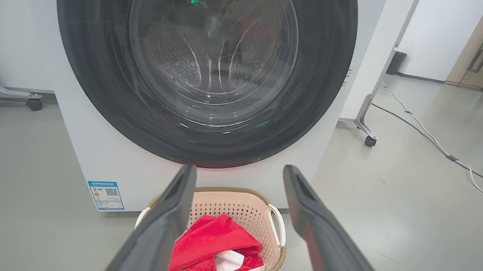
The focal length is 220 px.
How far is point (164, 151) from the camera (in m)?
0.435
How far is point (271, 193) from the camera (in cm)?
59.0
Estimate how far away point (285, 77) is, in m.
0.417
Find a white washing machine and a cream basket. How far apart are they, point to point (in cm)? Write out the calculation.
White washing machine: pixel (198, 64), depth ≈ 41.8 cm
Cream basket: pixel (238, 202), depth ≈ 53.9 cm
Gap in the image plane ≈ 31.0 cm
Depth gap = 53.9 - 41.8 = 12.1 cm
Distance = √(gap in the image plane² + depth gap²) = √(31.0² + 12.1²) = 33.3 cm
